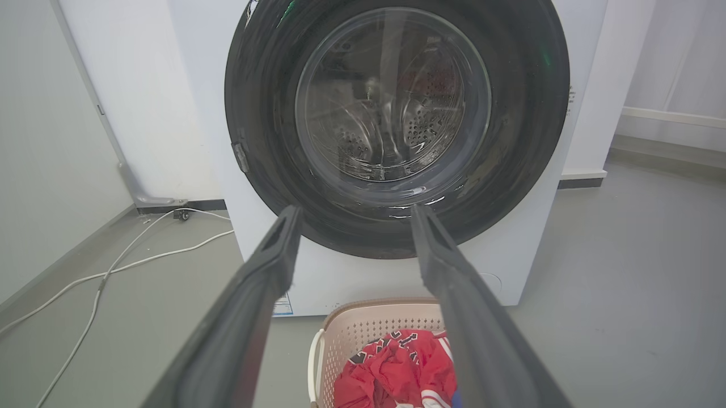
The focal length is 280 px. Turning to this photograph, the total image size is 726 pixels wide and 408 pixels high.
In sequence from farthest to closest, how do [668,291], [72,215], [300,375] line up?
[72,215] > [668,291] > [300,375]

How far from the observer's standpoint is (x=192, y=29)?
378mm

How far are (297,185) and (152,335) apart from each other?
1.969 ft

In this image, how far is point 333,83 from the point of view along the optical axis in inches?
17.31

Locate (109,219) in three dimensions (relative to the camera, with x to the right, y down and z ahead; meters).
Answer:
(-0.973, 0.089, 1.042)

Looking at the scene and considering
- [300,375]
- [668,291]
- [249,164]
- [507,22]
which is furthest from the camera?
[668,291]

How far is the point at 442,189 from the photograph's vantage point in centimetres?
49.4

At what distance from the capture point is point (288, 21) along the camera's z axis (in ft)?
1.158

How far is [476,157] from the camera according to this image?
465 mm

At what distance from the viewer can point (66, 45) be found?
0.868 meters

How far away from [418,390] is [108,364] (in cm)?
71.0

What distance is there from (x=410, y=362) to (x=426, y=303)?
10.8 centimetres

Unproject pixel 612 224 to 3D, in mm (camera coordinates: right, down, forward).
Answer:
(887, 99, 952)

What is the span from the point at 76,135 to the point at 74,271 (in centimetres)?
46.8

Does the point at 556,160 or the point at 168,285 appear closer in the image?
the point at 556,160

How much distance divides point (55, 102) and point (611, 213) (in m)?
1.960

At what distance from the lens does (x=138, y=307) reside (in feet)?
2.519

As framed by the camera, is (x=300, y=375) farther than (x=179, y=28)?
Yes

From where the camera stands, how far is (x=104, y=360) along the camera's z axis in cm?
62.6

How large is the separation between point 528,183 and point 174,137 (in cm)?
118.5

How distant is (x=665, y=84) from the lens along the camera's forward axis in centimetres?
127.1

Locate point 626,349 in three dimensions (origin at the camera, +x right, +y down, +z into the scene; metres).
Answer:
(0.573, 0.333, 0.568)

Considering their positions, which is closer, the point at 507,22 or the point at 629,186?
the point at 507,22
